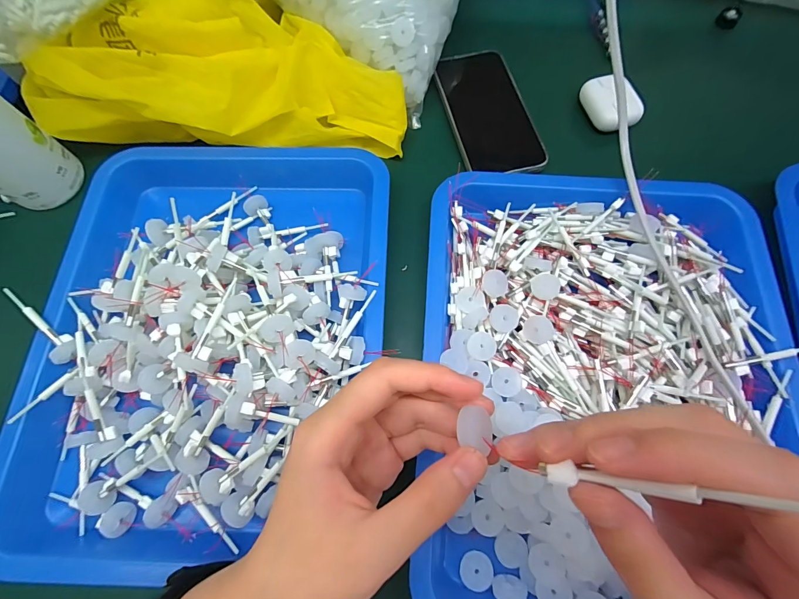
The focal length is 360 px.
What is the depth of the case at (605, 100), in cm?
35.6
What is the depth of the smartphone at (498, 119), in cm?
36.3
